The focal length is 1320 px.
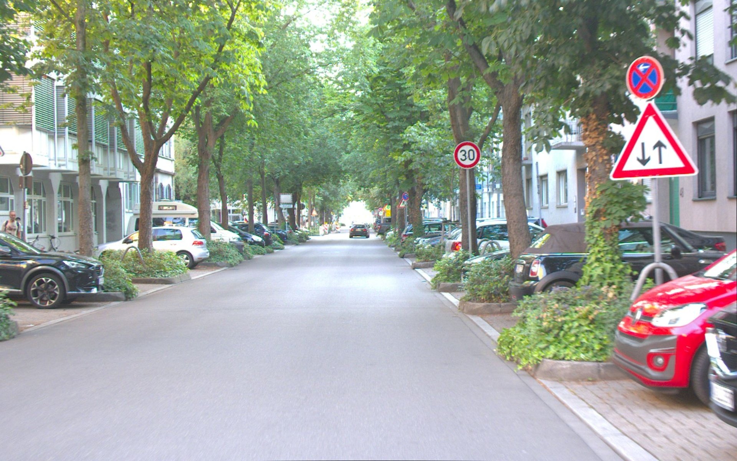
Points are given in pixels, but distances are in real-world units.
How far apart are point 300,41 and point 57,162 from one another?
929 centimetres

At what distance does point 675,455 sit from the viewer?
333 inches

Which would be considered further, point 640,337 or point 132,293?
point 132,293

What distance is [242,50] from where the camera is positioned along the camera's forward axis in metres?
33.8

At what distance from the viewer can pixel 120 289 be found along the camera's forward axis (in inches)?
1063

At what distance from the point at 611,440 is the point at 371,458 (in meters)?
1.89

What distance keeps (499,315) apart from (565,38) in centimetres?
812

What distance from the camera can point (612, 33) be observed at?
15286mm

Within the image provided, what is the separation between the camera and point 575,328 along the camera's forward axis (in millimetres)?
12546

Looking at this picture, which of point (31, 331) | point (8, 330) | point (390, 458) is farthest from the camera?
point (31, 331)

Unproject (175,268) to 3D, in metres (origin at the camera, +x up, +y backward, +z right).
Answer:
(-1.11, -34.74, -5.02)

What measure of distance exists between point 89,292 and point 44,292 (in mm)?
824

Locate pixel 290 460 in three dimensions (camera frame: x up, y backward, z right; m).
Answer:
(-1.46, -8.27, -0.47)

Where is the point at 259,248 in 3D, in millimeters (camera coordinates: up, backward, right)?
(-980, -57170, -4641)

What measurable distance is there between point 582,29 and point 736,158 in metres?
17.5

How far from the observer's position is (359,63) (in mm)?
50073

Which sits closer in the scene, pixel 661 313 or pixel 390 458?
pixel 390 458

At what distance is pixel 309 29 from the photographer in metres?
45.8

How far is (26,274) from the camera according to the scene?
24.7 metres

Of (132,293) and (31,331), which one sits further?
(132,293)

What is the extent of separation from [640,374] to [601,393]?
105 centimetres

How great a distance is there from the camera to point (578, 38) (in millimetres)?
13427

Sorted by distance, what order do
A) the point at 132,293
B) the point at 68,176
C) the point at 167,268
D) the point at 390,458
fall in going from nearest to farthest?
the point at 390,458, the point at 132,293, the point at 167,268, the point at 68,176
